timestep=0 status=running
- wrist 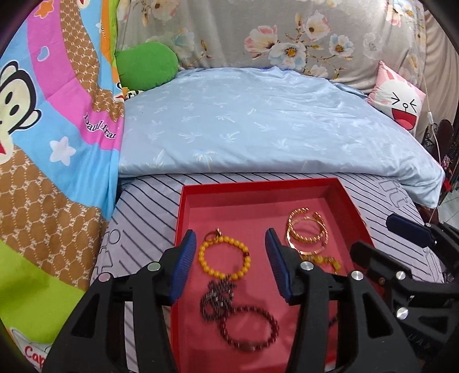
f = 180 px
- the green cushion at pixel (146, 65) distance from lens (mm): 600
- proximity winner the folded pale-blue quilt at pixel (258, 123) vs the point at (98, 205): point at (98, 205)
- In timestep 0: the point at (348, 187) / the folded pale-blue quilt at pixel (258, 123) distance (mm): 242
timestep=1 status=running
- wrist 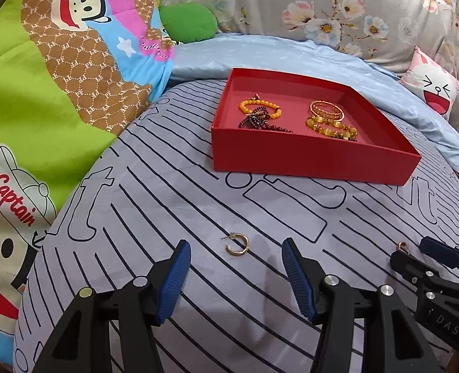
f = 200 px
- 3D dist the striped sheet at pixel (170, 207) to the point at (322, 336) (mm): 148
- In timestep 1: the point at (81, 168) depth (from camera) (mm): 219
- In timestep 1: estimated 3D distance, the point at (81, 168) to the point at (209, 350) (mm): 264
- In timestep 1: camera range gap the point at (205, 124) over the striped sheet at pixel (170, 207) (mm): 96
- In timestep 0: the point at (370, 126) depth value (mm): 455
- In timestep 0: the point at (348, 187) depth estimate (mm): 293
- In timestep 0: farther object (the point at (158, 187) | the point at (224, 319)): point at (158, 187)
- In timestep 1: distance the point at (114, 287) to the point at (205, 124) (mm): 222
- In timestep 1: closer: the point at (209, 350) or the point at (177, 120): point at (209, 350)
